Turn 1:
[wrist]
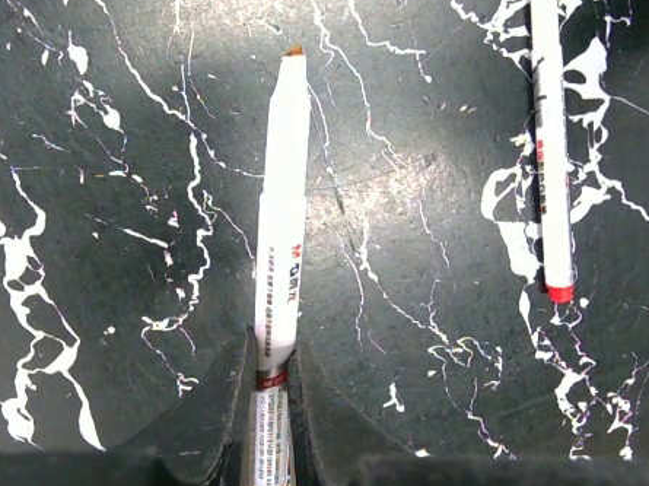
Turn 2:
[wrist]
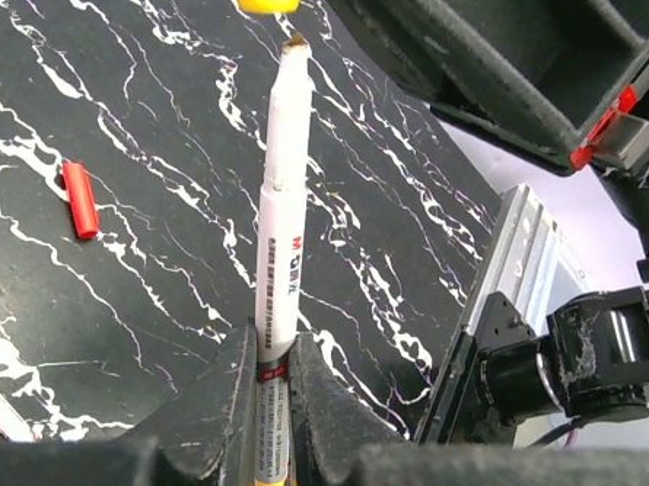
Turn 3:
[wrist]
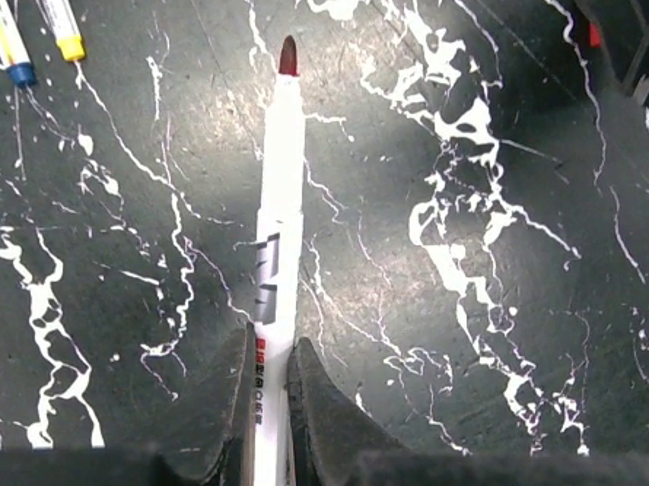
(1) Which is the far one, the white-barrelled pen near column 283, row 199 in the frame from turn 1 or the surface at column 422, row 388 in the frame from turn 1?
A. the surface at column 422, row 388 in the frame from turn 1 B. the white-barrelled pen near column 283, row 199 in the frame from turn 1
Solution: A
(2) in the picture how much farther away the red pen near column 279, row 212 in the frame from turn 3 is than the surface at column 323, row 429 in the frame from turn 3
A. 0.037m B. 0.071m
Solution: A
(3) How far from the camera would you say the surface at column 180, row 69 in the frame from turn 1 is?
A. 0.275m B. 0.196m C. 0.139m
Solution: B
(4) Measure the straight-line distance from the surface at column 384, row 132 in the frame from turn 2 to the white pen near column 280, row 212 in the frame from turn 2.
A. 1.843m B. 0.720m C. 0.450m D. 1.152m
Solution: C
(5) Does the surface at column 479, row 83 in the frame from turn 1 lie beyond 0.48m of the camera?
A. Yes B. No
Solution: B
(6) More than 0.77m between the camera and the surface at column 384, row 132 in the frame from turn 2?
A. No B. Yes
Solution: A
